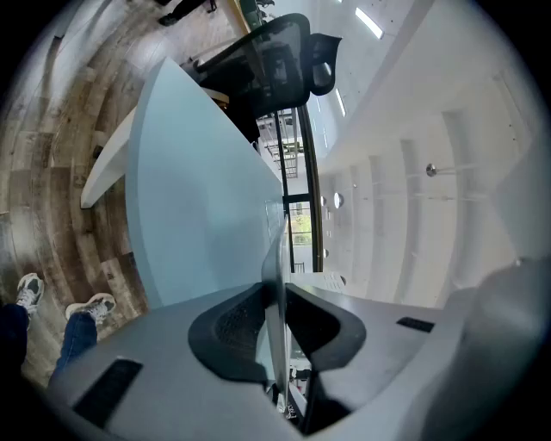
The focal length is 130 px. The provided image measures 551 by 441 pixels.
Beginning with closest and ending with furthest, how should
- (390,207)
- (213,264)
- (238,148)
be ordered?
(213,264), (238,148), (390,207)

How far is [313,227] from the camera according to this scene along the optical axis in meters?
0.94

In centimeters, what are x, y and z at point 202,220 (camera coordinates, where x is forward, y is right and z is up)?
(13.9, -8.3, 0.1)

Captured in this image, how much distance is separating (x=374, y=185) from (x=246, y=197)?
4.87 metres

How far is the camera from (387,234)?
331.3 centimetres

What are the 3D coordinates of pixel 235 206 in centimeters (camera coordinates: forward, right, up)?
(22.1, -6.9, 2.5)

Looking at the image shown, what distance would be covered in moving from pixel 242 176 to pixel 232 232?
12.5 cm

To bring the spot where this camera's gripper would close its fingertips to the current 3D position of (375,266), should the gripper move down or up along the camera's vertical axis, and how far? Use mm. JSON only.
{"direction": "down", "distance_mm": 1571}

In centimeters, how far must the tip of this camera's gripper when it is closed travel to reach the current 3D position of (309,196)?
88.0

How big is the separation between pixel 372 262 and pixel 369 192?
2511 millimetres

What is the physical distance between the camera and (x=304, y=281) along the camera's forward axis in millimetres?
551

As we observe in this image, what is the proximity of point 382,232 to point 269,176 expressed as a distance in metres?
4.66

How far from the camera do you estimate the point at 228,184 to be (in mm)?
203

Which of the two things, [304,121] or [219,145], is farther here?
[304,121]

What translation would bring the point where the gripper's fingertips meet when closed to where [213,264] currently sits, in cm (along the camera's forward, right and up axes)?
(4.0, -8.4, -0.2)

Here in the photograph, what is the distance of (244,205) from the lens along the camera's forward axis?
25.8cm

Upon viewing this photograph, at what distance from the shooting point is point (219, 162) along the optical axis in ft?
0.59

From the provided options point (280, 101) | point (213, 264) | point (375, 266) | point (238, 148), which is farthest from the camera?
point (375, 266)

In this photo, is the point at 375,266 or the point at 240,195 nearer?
the point at 240,195

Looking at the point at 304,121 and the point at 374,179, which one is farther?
the point at 374,179

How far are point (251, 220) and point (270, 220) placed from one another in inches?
7.51

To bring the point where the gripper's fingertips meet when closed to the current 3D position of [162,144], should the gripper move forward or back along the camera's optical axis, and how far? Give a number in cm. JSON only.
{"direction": "back", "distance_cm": 2.6}

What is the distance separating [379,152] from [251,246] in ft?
15.79

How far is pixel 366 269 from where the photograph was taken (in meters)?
4.29

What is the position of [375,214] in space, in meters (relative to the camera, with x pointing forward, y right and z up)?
(3.772, 3.405, 0.204)

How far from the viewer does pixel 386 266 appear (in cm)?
335.4

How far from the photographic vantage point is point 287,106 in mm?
633
